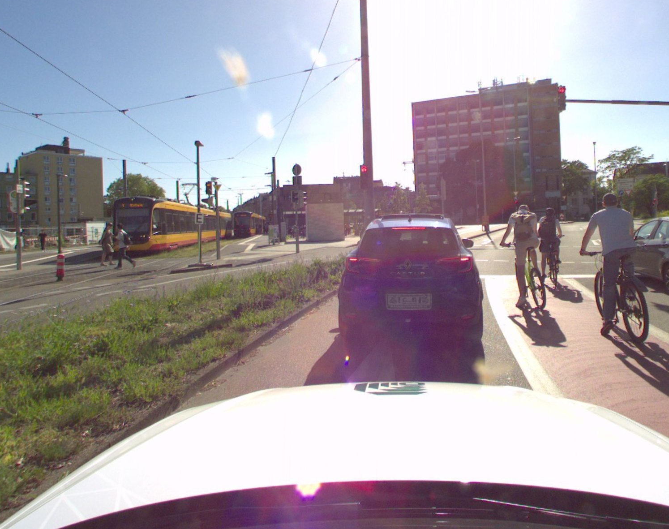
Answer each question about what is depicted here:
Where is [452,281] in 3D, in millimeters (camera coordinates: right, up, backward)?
(1382, -184, -4945)

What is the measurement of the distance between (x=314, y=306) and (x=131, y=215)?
856 inches

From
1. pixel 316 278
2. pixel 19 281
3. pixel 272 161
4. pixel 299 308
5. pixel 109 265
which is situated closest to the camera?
pixel 299 308

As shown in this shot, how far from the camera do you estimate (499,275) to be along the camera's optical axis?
35.8 feet

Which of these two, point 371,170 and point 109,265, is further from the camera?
point 109,265

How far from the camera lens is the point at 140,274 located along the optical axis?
16.0m

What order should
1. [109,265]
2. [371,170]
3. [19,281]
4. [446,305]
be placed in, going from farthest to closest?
1. [109,265]
2. [19,281]
3. [371,170]
4. [446,305]

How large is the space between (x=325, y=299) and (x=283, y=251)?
15.5m

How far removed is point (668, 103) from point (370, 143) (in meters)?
10.5

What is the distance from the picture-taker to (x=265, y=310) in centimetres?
685

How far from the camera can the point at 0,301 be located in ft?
36.5

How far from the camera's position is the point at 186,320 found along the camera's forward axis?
6.36 metres

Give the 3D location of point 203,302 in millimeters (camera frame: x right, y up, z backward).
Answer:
(-2085, -574, -7504)

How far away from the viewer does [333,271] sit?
35.6 feet

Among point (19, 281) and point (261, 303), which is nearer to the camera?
point (261, 303)

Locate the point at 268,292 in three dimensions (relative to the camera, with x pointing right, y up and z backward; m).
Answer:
(-1.15, -0.47, -8.26)

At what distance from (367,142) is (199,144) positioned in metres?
6.69

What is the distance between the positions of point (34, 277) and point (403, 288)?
16287 mm

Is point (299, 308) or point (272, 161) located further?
point (272, 161)

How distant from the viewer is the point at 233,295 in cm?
699

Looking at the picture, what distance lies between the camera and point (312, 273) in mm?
9553

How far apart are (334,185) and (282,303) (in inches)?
2533

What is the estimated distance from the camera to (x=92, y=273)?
17.1m
